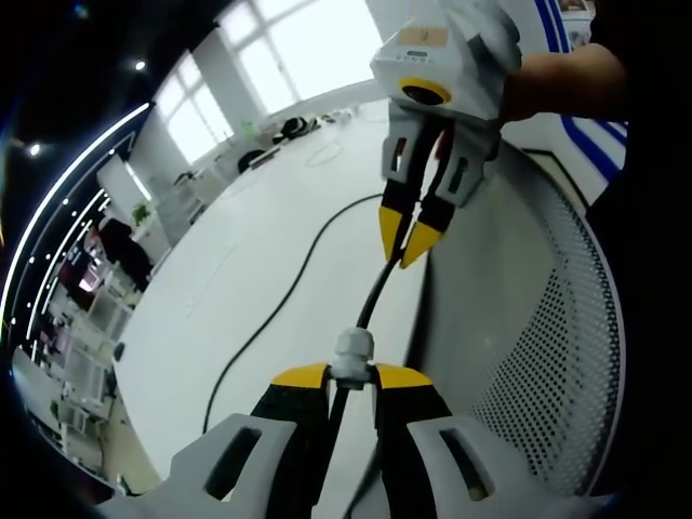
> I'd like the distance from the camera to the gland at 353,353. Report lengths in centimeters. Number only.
10.9
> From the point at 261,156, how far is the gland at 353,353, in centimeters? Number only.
150.2
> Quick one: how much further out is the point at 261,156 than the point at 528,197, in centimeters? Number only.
115.1
